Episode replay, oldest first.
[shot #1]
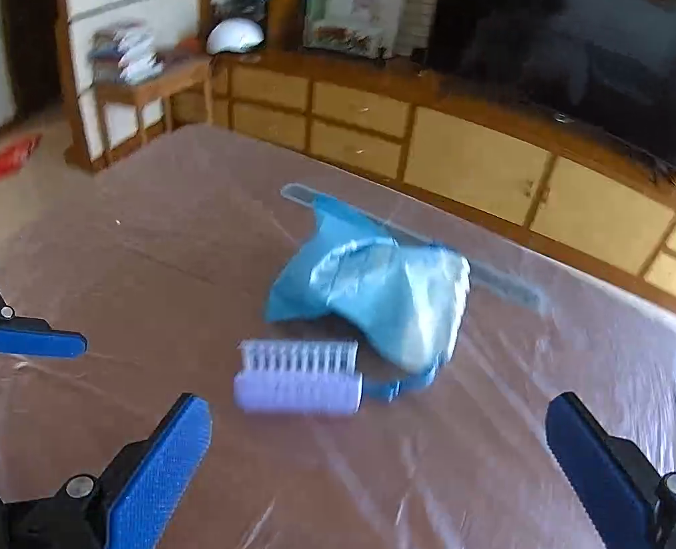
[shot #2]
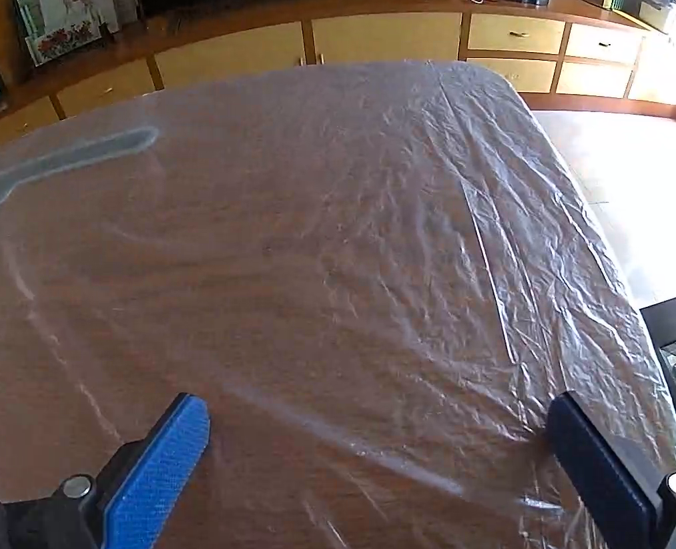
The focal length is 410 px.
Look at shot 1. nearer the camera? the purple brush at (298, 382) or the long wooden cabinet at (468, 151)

The purple brush

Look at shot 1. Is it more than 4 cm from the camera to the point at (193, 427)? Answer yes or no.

Yes

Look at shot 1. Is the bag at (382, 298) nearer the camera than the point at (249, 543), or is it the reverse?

The point at (249, 543)

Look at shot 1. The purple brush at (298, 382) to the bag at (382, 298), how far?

Roughly 7.2 cm

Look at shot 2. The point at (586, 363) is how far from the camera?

Roughly 11.8 cm

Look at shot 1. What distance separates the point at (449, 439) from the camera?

Roughly 23.0 cm

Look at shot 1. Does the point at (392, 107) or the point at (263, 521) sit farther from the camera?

The point at (392, 107)

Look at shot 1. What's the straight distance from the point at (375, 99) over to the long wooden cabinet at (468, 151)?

Roughly 43.6 cm

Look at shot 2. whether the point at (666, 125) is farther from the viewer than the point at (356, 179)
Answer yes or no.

Yes

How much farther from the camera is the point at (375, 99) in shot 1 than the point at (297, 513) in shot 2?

147.0 cm

